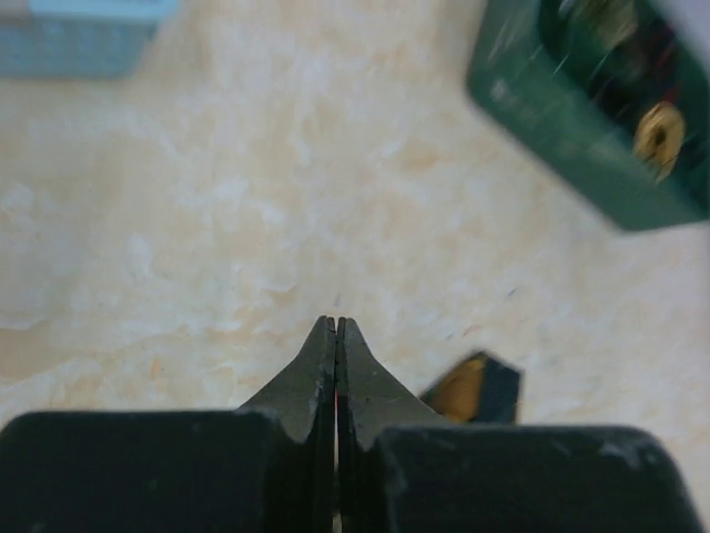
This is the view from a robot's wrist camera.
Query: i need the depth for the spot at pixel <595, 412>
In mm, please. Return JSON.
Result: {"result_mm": 482}
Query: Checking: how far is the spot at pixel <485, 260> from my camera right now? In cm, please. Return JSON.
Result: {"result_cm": 43.2}
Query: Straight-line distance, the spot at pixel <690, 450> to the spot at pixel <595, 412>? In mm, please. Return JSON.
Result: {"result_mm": 187}
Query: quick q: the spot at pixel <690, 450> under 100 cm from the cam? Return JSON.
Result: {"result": true}
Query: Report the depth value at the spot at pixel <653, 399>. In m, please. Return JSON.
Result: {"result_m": 0.546}
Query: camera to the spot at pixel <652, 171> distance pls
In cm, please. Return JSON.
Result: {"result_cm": 45.4}
